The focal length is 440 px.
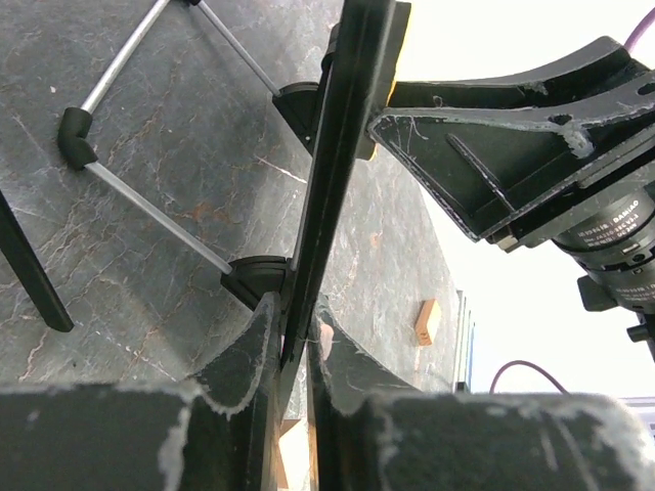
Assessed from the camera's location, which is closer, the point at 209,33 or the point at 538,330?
the point at 209,33

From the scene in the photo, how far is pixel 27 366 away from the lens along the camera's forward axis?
14.2 cm

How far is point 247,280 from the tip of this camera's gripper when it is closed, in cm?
9.7

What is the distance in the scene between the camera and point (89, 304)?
0.167 meters

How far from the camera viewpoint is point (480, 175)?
0.700 ft

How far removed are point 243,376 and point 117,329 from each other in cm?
11.8

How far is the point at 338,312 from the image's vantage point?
355 millimetres

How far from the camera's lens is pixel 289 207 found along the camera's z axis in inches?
12.74

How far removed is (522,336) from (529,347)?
2.9 cm

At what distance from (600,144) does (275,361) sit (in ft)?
0.559

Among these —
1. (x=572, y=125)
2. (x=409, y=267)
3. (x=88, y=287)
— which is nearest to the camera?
(x=88, y=287)

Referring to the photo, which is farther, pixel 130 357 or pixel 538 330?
pixel 538 330

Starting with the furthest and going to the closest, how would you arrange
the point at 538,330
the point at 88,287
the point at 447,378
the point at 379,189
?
the point at 538,330, the point at 447,378, the point at 379,189, the point at 88,287

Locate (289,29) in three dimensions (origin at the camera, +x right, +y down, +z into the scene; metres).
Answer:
(-0.035, -0.192, 0.390)

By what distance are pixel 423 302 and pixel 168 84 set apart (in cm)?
42.8

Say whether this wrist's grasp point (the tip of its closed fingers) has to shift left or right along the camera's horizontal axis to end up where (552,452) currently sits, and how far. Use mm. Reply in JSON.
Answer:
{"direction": "right", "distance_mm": 28}

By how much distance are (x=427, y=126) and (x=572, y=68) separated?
0.081 meters

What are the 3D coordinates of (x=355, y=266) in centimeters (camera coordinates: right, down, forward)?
(2.5, 1.9, 40.7)

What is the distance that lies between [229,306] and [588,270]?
204 mm

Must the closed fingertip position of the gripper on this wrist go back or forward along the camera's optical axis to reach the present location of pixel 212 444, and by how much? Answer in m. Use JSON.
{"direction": "back", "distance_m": 0.101}

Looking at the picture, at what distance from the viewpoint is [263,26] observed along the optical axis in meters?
0.346

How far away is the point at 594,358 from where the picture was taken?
80.5cm

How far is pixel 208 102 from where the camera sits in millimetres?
263

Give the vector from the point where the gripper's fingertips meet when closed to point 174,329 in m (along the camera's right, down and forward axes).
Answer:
(-0.060, 0.020, 0.054)

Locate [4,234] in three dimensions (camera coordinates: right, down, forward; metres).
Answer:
(-0.092, -0.003, 0.120)

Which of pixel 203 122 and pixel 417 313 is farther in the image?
pixel 417 313

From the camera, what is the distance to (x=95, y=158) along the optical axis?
0.180 meters
